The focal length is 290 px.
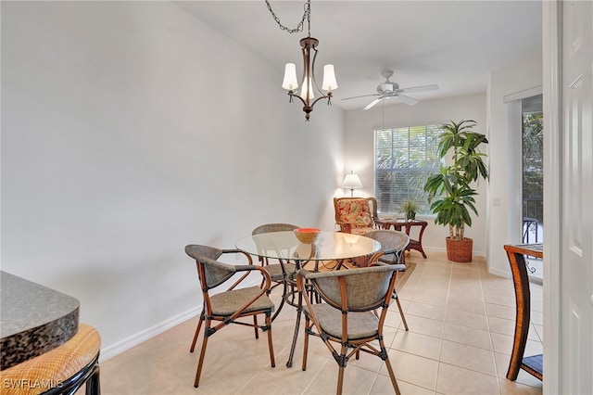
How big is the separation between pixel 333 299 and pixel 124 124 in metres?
1.90

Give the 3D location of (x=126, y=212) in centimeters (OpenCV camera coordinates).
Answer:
(-127, 11, 215)

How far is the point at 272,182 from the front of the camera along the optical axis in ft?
12.1

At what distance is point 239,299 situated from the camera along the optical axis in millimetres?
2008

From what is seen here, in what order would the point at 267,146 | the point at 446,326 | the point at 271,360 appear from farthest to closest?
the point at 267,146 > the point at 446,326 > the point at 271,360

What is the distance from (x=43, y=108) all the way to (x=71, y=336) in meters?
1.72

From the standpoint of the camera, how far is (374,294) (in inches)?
62.0

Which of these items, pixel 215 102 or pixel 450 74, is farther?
pixel 450 74

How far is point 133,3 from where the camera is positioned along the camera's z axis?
7.11 ft

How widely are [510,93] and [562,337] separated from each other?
11.8 ft

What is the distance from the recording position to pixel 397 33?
2.90 meters

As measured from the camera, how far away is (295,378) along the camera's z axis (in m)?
1.82

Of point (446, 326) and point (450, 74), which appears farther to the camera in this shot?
point (450, 74)

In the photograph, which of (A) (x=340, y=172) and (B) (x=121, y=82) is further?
(A) (x=340, y=172)

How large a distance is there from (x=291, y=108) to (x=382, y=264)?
279 centimetres

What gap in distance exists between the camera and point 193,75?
2.63 metres

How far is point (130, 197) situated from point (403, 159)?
482 cm

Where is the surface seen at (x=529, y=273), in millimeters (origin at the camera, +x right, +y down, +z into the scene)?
(2974, 964, 3680)

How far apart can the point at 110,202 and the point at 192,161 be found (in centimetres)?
79

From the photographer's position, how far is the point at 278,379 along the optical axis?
1812 mm

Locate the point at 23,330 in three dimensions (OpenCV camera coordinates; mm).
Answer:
(-508, 247, 537)

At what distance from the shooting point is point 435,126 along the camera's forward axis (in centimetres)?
526

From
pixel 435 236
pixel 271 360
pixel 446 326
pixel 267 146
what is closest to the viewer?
pixel 271 360
